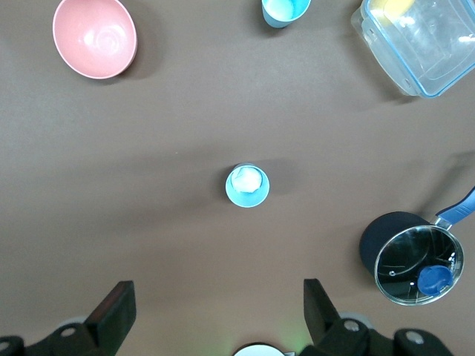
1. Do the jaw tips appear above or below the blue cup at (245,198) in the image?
Below
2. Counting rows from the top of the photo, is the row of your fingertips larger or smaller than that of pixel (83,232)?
Larger
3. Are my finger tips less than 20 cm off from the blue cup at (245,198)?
No
